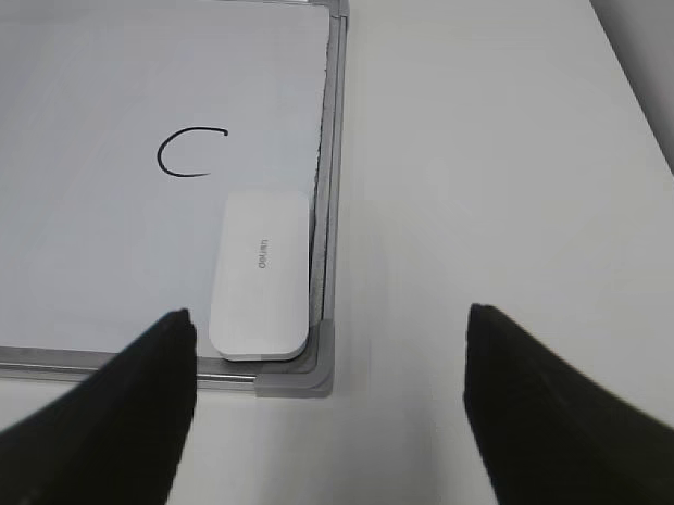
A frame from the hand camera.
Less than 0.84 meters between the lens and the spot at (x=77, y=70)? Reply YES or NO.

YES

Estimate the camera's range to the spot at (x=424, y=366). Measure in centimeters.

around 37.0 centimeters

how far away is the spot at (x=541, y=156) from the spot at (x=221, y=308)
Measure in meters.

around 0.316 meters

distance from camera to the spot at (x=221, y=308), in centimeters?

around 37.0 centimeters

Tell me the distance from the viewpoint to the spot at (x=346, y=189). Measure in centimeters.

around 45.8 centimeters

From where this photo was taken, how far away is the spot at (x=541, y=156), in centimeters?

around 48.5 centimeters

